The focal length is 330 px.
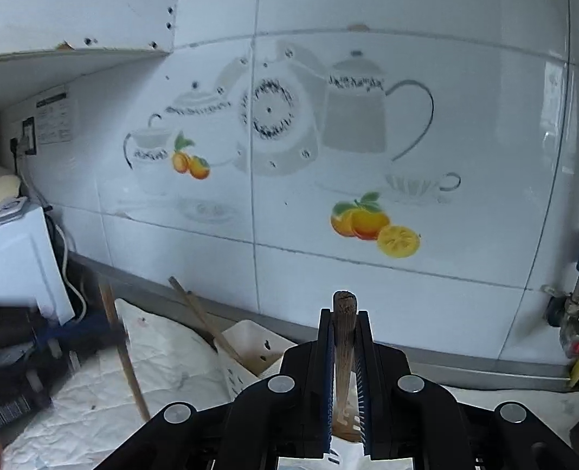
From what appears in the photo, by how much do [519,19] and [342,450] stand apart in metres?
0.46

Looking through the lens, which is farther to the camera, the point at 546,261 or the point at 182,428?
the point at 546,261

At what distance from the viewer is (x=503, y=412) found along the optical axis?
0.06m

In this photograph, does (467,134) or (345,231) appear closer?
(467,134)

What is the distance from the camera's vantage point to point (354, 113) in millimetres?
315

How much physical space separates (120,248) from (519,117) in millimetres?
623

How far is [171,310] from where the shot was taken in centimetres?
51.3

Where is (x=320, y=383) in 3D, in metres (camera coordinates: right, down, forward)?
(0.007, 0.038, 0.079)

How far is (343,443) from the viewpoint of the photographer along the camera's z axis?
0.28m

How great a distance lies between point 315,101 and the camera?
0.33 m

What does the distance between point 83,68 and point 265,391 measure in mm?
495

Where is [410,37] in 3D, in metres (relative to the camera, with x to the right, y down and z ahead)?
(0.108, -0.191, 0.264)

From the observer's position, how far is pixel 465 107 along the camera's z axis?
26.8cm

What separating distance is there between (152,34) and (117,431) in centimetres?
52.1

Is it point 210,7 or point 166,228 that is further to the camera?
point 166,228

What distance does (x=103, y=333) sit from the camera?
17.1 cm

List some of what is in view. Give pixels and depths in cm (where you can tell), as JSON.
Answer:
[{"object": "white utensil holder", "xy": [253, 350], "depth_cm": 40.3}, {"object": "white microwave", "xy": [10, 259]}]

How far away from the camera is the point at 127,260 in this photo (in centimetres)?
55.5
